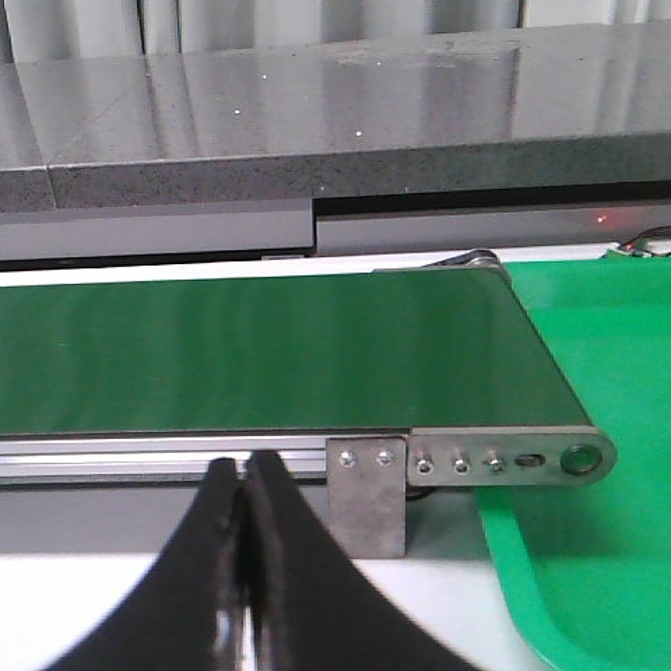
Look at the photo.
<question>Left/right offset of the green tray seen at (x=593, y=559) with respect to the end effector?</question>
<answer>right 15 centimetres</answer>
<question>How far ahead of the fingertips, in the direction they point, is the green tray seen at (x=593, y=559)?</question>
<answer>15 centimetres</answer>
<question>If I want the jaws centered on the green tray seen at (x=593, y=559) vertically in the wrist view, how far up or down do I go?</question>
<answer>down 14 centimetres</answer>
